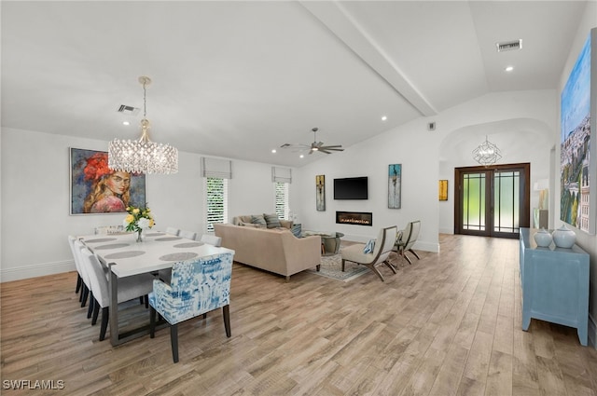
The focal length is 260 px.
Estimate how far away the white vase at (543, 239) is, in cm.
280.7
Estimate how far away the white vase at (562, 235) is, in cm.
268.8
